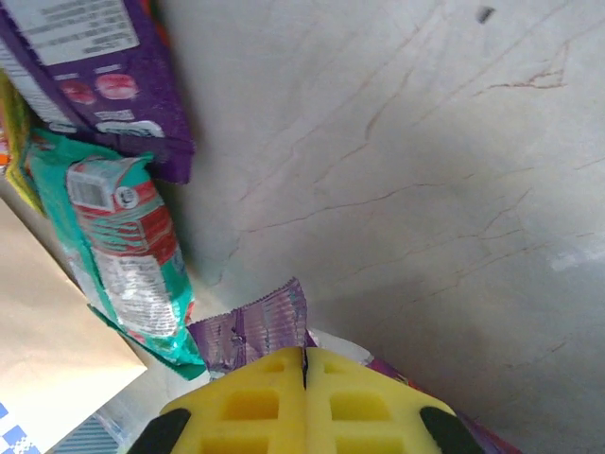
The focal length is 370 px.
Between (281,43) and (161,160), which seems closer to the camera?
(281,43)

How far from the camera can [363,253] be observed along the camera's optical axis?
0.159 metres

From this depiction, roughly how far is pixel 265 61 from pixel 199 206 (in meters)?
0.094

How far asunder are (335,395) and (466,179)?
0.085m

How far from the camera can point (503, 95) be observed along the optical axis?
4.07 inches

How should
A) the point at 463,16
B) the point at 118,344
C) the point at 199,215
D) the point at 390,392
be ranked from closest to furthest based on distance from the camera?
1. the point at 390,392
2. the point at 463,16
3. the point at 199,215
4. the point at 118,344

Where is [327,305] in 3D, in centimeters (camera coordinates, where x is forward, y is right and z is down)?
(18.6, 1.5, 3.9)

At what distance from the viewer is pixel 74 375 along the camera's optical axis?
0.329 m

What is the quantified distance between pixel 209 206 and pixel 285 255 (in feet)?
0.170

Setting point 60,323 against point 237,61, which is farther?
point 60,323

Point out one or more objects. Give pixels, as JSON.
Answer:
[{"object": "shiny purple foil packet", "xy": [250, 326]}]

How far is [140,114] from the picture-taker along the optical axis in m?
0.167

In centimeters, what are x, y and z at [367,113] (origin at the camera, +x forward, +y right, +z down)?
(12.8, 2.4, -4.0)

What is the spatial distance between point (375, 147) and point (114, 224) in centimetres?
14.2

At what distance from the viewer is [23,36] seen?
6.18 inches

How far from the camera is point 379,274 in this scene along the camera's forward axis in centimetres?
15.9

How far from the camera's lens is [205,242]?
22.0 centimetres

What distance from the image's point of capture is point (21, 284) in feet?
1.087
